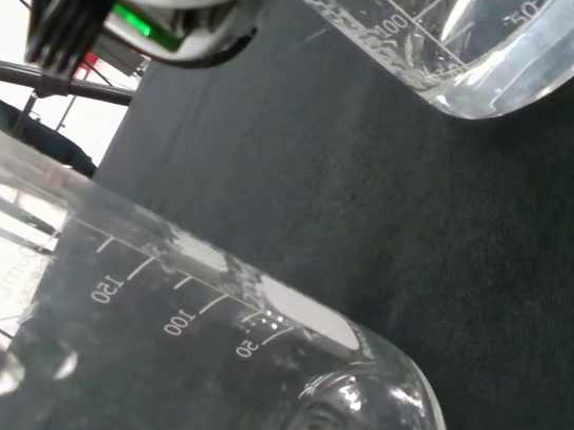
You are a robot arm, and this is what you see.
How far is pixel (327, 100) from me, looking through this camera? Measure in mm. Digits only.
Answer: 246
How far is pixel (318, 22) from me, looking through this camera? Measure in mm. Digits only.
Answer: 303
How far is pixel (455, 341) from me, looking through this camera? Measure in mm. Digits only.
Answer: 128
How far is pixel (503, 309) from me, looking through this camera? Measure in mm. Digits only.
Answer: 122
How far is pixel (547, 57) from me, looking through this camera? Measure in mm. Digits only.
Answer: 136
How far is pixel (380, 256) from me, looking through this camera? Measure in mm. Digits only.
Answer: 165
